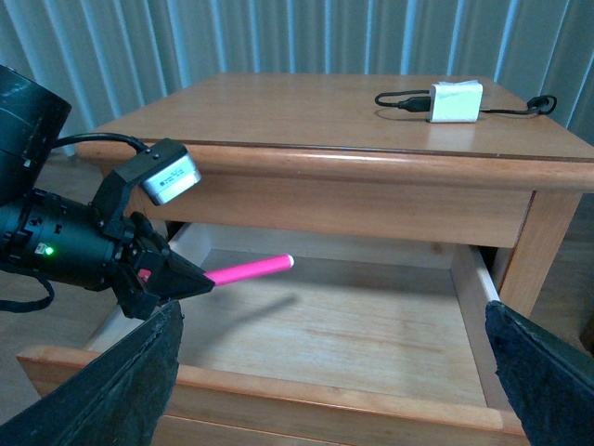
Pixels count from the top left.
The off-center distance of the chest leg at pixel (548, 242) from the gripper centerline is 22.0 cm right.
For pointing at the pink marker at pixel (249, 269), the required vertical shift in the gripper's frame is down.
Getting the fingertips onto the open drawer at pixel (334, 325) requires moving 3.2 cm right, 23.0 cm down and 22.5 cm forward.
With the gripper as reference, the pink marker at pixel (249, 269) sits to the left.
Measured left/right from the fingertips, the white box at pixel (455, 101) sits 14.8 cm right.
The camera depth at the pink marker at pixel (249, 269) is 35.1 cm.
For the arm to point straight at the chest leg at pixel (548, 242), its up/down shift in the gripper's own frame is 10.9 cm down.
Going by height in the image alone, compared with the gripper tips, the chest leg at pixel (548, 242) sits higher.
